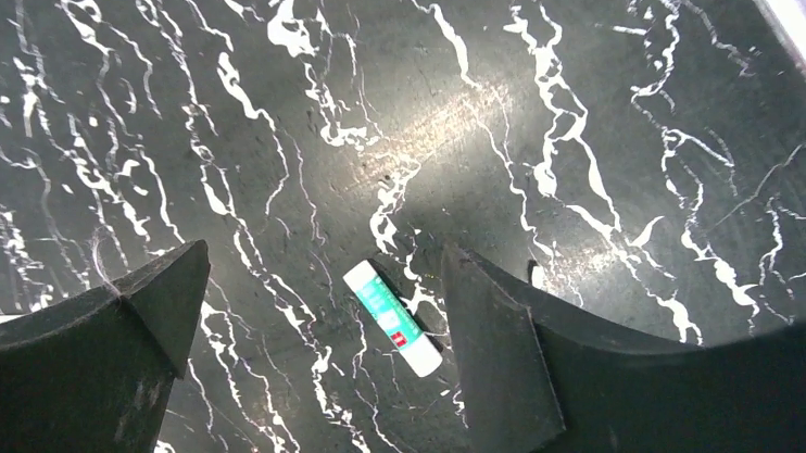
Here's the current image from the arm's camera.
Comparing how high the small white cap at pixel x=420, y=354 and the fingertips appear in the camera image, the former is lower.
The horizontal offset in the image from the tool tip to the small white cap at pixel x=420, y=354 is 2.2 inches right.
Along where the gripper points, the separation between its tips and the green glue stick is 2.5 inches.
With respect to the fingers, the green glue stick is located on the right.
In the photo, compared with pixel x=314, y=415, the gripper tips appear higher.
